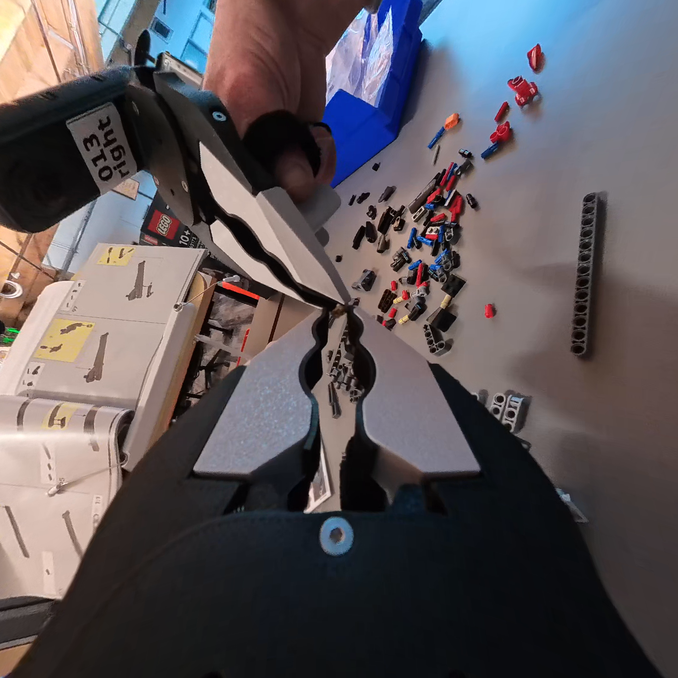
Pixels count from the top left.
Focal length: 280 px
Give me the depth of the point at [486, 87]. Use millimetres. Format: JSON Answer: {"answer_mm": 288}
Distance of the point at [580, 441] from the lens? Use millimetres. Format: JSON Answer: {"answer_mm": 150}
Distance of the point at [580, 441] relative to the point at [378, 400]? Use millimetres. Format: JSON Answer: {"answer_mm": 140}
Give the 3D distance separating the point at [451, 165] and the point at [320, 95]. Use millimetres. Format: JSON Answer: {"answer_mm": 154}
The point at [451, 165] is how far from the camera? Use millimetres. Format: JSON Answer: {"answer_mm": 287}
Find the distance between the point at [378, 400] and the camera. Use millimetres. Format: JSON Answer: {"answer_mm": 81}
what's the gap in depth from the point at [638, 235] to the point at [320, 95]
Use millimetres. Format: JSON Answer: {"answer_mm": 42}
